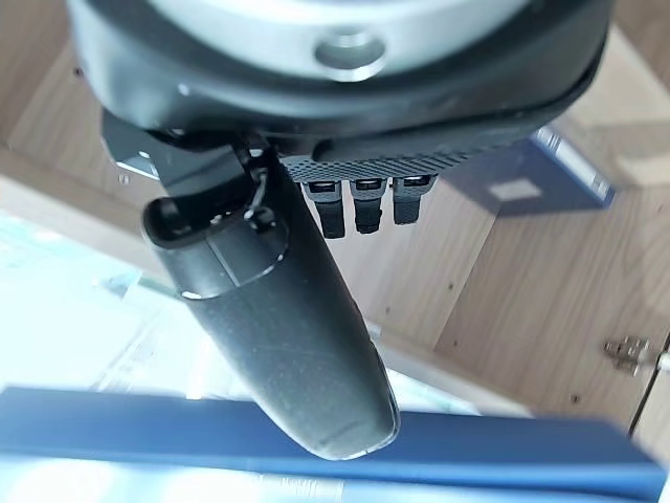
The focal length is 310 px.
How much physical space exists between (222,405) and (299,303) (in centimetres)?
15.3

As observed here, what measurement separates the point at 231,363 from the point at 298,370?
0.047 feet

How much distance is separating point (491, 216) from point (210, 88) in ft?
2.314

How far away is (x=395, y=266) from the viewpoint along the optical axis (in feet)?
1.970

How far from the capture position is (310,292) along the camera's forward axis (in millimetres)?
64

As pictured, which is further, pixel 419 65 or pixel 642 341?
pixel 642 341

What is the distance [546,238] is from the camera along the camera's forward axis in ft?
1.773

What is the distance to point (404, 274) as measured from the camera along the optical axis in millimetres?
606

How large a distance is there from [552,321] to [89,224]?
0.561 m

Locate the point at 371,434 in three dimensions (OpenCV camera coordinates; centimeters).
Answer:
(0.9, 4.2, 7.8)

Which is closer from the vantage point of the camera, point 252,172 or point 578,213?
point 252,172

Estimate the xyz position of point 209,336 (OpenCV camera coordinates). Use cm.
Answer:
(-2.5, 1.5, 6.5)

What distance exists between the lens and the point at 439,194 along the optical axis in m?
0.622

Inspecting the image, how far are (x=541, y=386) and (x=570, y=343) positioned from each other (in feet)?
0.236

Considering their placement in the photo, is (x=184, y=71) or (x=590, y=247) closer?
(x=184, y=71)

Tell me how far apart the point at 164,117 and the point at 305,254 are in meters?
0.033

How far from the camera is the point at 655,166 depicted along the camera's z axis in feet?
1.381

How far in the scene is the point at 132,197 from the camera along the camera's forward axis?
1.483ft

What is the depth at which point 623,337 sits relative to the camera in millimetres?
395

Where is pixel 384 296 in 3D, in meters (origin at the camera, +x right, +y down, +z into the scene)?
(0.096, 0.063, 0.596)

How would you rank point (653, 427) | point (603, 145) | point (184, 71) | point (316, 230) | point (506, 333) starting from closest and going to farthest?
point (184, 71), point (316, 230), point (653, 427), point (603, 145), point (506, 333)

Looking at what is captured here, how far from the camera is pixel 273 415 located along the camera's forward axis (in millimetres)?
73

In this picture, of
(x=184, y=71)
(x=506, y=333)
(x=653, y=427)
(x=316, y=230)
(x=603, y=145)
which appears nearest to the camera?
(x=184, y=71)
